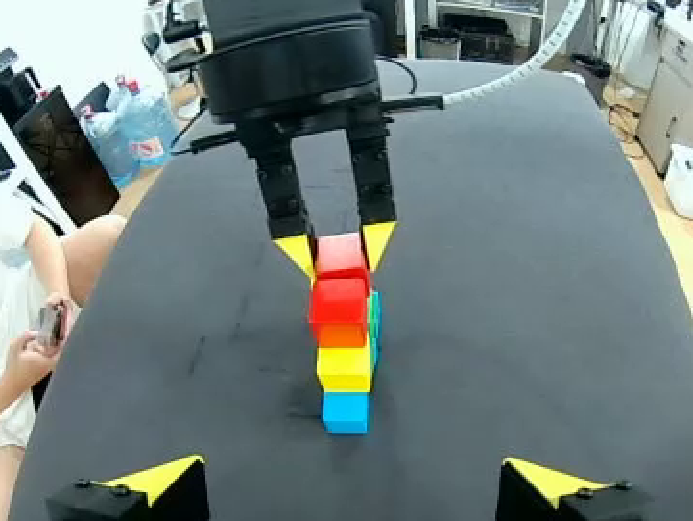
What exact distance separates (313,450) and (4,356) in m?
0.829

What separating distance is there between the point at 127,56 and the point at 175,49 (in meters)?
0.523

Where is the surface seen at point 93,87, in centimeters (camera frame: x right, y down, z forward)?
(-151.3, -110.5, 194.4)

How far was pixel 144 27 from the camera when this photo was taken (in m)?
2.216

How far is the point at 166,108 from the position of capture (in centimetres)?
187.5

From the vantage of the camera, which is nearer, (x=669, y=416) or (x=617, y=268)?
(x=669, y=416)

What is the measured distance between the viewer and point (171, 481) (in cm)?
8.0

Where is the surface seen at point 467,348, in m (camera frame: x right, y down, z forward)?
(0.102, 0.073, 0.324)

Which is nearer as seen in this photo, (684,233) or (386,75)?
(386,75)

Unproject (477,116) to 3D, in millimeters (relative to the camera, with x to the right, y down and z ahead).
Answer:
(191, -219, 556)

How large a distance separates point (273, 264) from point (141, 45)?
2329 millimetres

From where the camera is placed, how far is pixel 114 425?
30.7 cm

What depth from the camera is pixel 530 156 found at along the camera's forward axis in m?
0.485

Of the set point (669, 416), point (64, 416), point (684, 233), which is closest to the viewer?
point (669, 416)

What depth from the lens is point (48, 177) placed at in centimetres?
141.1

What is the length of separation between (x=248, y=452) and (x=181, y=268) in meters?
0.223

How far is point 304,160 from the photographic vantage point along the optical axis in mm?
518

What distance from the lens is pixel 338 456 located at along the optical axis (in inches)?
10.91

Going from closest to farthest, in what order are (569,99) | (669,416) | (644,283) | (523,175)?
(669,416) < (644,283) < (523,175) < (569,99)

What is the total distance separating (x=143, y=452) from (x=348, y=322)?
9.07 inches

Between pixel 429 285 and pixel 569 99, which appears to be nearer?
pixel 429 285

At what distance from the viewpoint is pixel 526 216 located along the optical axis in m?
0.416

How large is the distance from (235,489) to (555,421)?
259 millimetres
